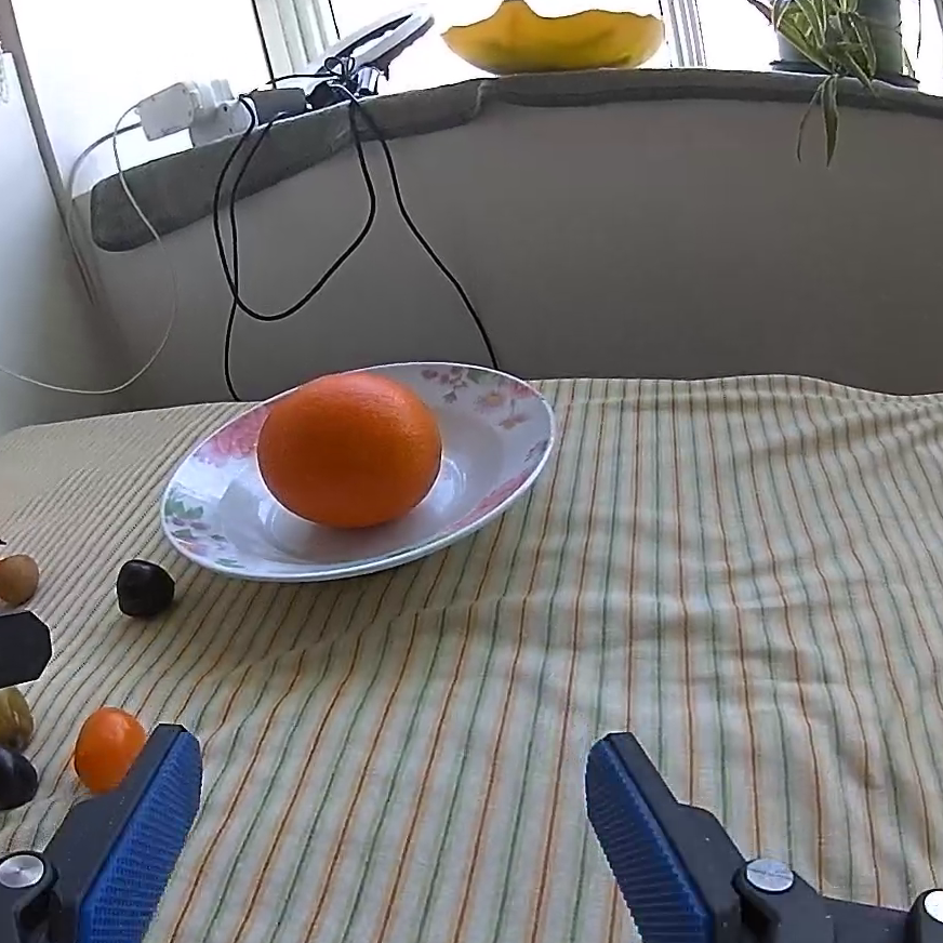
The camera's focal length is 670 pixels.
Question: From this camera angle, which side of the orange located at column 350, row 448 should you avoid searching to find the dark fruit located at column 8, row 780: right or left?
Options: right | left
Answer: right

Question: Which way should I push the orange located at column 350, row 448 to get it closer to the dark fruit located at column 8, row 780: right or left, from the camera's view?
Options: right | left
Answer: left

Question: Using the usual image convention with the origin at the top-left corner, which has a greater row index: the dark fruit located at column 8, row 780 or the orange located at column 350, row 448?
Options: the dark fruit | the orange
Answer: the dark fruit

